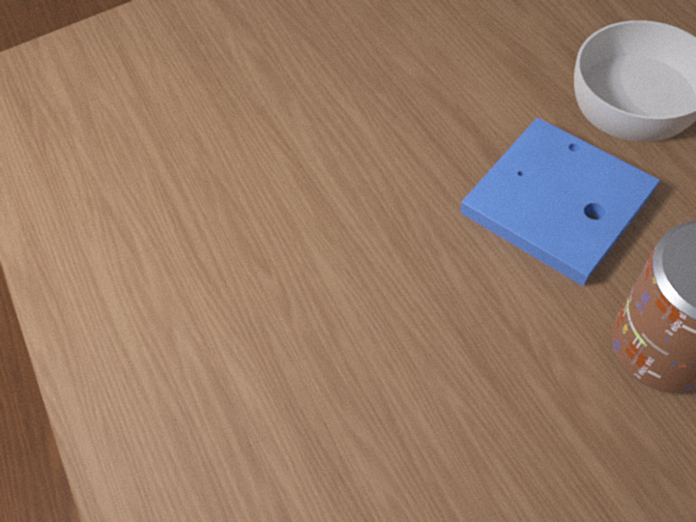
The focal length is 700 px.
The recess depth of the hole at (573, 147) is 0.4 cm.
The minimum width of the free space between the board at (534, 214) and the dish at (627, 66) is 2.7 cm.
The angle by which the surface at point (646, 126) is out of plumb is 4°.
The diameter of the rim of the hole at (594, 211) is 1.6 cm.
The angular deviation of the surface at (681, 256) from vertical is 90°.
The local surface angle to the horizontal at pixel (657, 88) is 0°.
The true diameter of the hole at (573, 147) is 0.9 cm.
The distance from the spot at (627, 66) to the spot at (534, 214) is 20.1 cm.
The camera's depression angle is 59°.
